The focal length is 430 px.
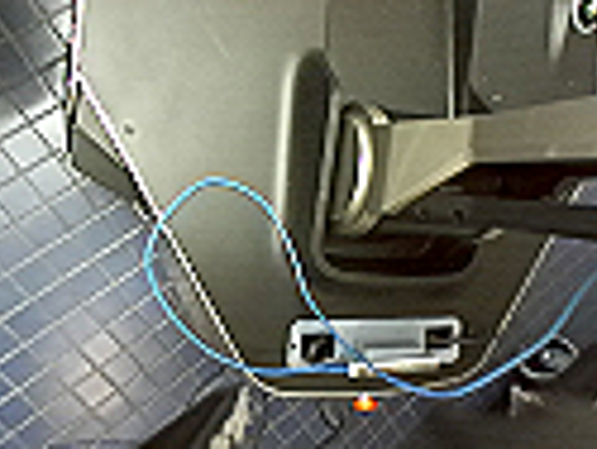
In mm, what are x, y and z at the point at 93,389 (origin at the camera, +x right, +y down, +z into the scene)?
(-333, 268, 683)

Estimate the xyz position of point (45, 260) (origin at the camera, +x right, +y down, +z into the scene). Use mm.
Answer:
(-376, 53, 631)

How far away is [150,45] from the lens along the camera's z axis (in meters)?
0.371

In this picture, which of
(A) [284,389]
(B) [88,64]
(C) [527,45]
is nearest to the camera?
(B) [88,64]

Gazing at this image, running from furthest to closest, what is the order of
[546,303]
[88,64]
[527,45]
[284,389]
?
[546,303] → [527,45] → [284,389] → [88,64]

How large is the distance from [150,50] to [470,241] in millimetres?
378

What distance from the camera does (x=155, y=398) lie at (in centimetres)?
72.6

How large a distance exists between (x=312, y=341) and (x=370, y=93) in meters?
0.287

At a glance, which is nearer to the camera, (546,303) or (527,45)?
(527,45)

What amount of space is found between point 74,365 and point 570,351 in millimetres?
1005

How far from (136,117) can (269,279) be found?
18.9 cm

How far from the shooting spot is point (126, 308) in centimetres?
68.4

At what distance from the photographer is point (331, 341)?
44.2 centimetres

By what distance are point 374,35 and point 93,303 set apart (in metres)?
0.558

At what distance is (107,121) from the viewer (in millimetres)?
358

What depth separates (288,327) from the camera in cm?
42.6

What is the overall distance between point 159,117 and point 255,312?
0.199 m

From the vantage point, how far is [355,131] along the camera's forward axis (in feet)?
1.236

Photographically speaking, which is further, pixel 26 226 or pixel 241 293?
pixel 26 226

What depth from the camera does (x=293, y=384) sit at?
0.423 meters

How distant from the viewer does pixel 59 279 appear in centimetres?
64.1

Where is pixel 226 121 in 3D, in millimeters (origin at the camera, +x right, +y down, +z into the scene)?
(-66, -95, 398)

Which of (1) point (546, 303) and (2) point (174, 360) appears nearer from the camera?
(2) point (174, 360)
